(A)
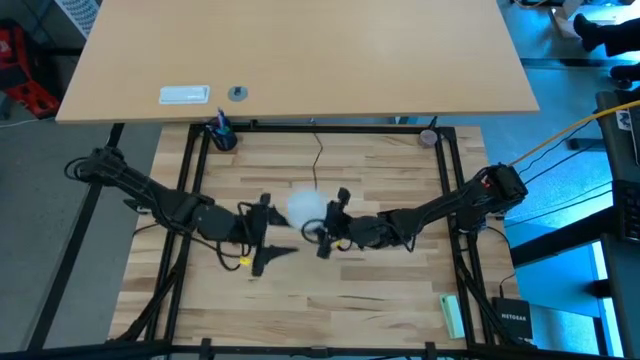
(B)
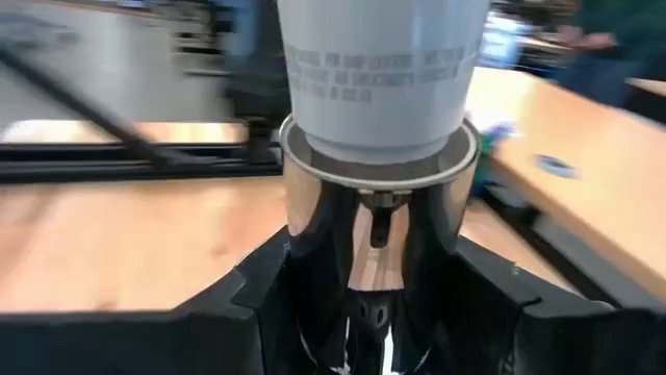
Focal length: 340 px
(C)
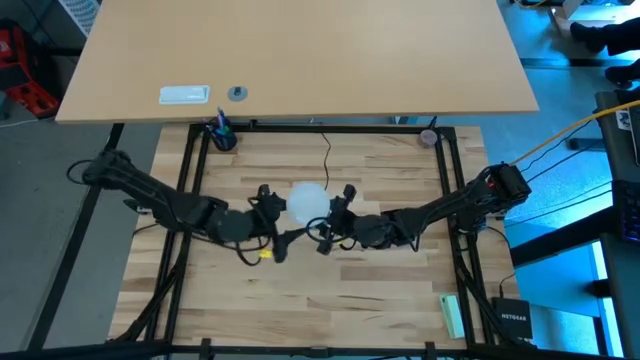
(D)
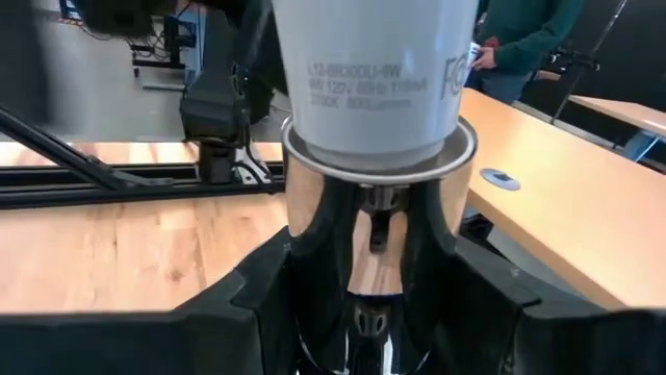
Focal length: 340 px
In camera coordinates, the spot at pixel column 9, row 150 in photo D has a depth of 19 inches.
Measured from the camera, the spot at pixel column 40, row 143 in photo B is 18 inches away.
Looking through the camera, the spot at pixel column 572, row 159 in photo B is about 24 inches away.
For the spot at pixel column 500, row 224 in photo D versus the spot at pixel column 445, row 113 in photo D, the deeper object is the spot at pixel column 500, row 224 in photo D.
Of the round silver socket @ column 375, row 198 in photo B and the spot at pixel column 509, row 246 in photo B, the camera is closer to the round silver socket @ column 375, row 198 in photo B.
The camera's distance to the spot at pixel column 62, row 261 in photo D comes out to 14 inches.
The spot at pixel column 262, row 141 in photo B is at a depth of 19 inches.
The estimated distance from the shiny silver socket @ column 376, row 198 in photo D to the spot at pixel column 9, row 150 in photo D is 26 inches.
